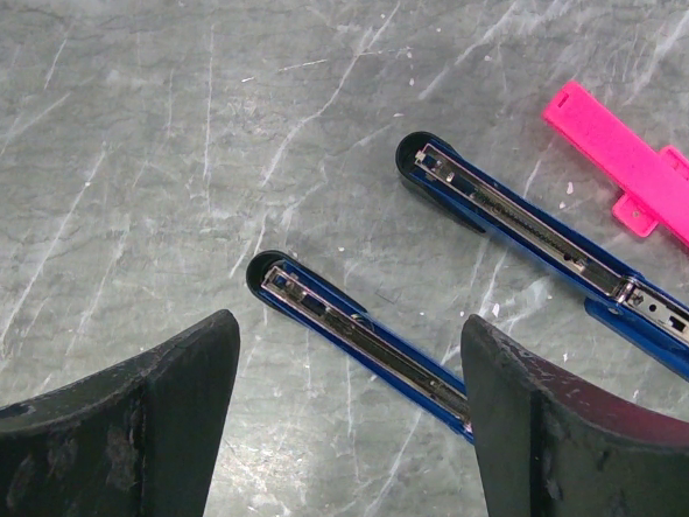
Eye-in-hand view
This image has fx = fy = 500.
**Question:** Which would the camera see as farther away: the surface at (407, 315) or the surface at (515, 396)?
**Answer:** The surface at (407, 315)

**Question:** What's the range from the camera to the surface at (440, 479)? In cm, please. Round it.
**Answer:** 29 cm

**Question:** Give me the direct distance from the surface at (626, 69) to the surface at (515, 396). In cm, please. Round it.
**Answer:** 27 cm

